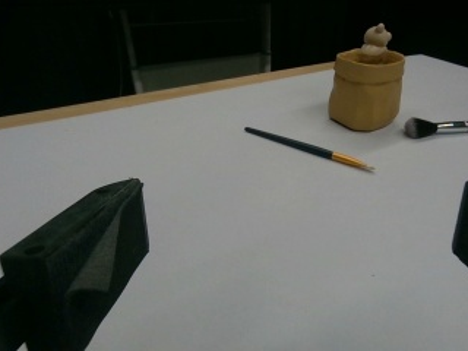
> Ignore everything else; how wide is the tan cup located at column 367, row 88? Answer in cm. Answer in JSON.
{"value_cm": 7.6}
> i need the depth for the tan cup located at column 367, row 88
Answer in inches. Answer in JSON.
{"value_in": 13.3}
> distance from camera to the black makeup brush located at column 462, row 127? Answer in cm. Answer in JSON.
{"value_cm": 36.4}
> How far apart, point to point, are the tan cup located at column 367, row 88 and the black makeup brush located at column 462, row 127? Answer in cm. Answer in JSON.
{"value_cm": 12.7}
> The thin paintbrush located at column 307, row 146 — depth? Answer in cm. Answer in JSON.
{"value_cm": 33.0}
